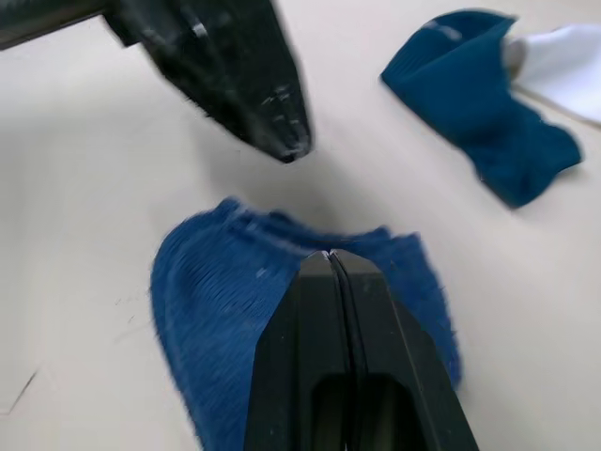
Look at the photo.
> Is pixel (183, 184) nearer the camera than pixel (200, 374), or is it the reverse?
pixel (200, 374)
> What's the 3D distance pixel (200, 374) to pixel (208, 299), in m?
0.024
> Between pixel (265, 145) and pixel (208, 299), which is at greater depth?
pixel (208, 299)
> Identify whichever of pixel (299, 241) and pixel (332, 231) lies farther from the camera.
pixel (332, 231)
> Work out how far pixel (260, 121) is from the camera's viewpoint. I need it in m.
0.086
